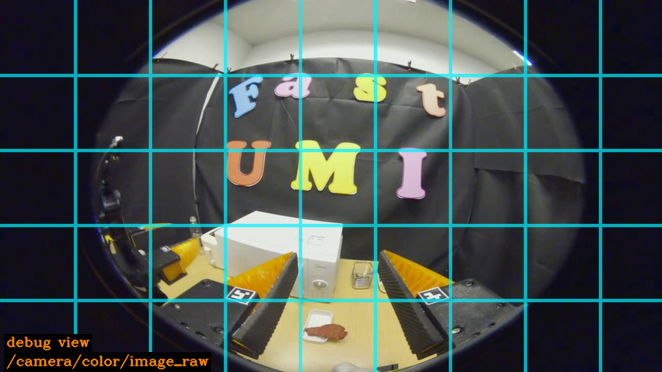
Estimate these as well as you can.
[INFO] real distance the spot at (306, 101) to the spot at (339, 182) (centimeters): 59.3
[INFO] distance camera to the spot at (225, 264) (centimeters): 44.2
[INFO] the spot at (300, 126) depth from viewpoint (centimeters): 86.6
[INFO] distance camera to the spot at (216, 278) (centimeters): 43.5
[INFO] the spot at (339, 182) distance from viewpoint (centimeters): 88.6
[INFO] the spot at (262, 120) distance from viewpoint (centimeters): 85.3
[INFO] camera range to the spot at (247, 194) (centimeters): 87.4
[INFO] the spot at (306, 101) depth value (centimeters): 84.3
